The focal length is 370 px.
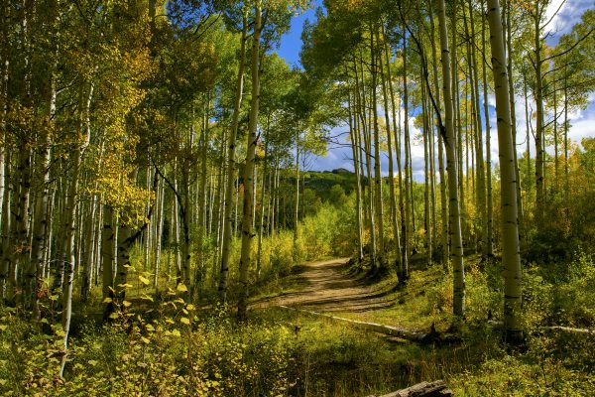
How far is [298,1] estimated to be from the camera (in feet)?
27.6

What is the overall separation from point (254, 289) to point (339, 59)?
10125mm

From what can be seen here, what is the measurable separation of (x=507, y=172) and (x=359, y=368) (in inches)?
146

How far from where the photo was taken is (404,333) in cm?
699

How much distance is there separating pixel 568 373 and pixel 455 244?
3107 mm

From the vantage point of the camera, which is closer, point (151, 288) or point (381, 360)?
point (381, 360)

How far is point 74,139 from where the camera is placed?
249 inches

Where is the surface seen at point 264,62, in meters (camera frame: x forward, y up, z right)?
(15.63, 5.75, -1.40)

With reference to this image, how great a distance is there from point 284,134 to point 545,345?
14330mm

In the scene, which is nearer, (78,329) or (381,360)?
(381,360)

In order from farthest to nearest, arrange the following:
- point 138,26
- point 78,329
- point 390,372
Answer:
point 78,329, point 138,26, point 390,372

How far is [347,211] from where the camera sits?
32875mm

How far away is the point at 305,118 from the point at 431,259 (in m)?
8.34

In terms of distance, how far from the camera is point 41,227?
746 centimetres

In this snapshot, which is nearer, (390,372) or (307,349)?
(390,372)

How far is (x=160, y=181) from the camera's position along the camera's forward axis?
1930 cm

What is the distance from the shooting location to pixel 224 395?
5105mm

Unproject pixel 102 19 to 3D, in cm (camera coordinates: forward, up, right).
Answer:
(837, 404, -440)

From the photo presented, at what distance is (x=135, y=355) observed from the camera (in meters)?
3.16

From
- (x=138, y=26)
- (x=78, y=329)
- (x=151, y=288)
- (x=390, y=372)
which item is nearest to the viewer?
(x=390, y=372)

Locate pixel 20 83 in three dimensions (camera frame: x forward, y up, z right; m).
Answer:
(7.44, 2.30, -5.56)

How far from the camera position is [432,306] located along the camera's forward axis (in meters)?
8.84

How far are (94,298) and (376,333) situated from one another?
1230cm
